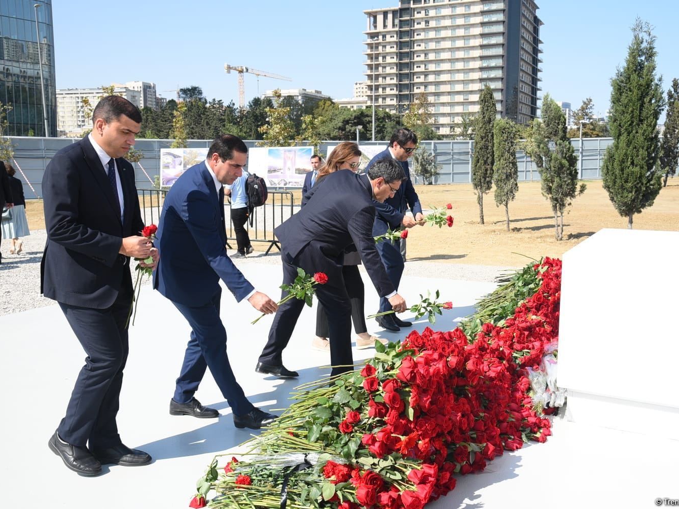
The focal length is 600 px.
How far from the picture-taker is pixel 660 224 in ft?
58.0

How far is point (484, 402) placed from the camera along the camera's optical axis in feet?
10.9

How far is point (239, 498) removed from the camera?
8.48ft

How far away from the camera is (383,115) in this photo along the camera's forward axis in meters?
64.8

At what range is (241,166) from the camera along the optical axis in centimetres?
375

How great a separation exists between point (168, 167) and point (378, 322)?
57.4 feet

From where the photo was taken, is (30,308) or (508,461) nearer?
(508,461)

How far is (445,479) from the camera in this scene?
274 centimetres

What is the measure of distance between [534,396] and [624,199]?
37.4 feet

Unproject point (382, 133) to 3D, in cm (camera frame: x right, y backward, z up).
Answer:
(459, -6409, 1287)

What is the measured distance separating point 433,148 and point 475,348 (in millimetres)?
37056

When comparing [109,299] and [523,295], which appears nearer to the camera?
[109,299]

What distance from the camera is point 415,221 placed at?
597 cm

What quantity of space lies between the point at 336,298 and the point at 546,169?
11866 millimetres

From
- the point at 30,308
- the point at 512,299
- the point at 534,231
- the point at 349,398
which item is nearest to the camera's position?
the point at 349,398

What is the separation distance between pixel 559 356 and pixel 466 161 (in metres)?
37.3

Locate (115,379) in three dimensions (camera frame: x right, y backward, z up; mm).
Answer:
(-1257, -3418, -704)

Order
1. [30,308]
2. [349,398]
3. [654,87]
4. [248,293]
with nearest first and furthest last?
[349,398]
[248,293]
[30,308]
[654,87]

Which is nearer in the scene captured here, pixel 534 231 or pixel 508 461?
pixel 508 461

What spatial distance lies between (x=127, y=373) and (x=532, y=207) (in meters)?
21.0

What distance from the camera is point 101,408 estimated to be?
3.37 metres

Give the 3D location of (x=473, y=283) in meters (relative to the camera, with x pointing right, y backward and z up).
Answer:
(1.85, -8.24, -0.40)

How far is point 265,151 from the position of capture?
2041 cm
